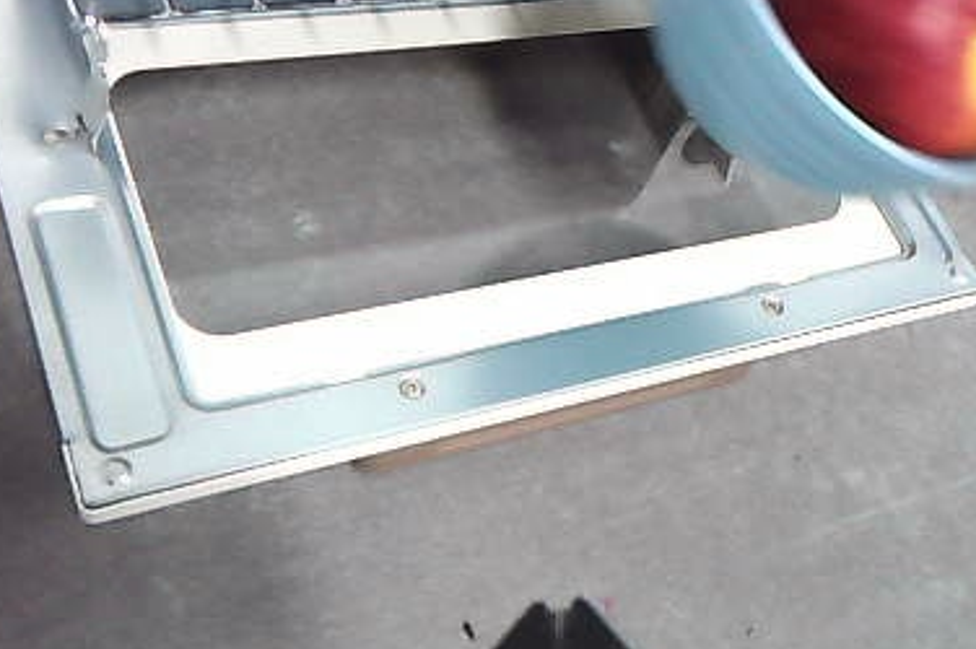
Query: How far laterally do the gripper fingers have to travel to be aligned with the apple located at (907, 11)? Reply in plain English.
Result: The off-center distance of the apple located at (907, 11) from the gripper centerline is 8.1 cm right.
Query: Could you tell me how far to the left or right the bowl located at (751, 11) is from the fingers? Reply in plain English.
Result: The horizontal offset in the image from the tool tip to the bowl located at (751, 11) is 4.1 cm right.
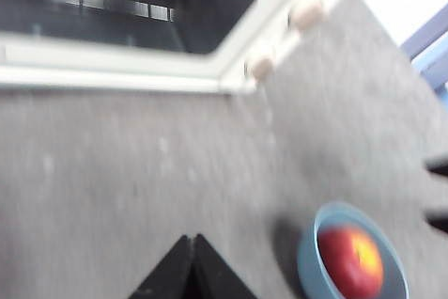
Query: How far laterally do the gripper fingers have to travel to be aligned with the bowl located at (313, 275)? Reply in plain English.
Result: The off-center distance of the bowl from the gripper centerline is 11.2 cm right.
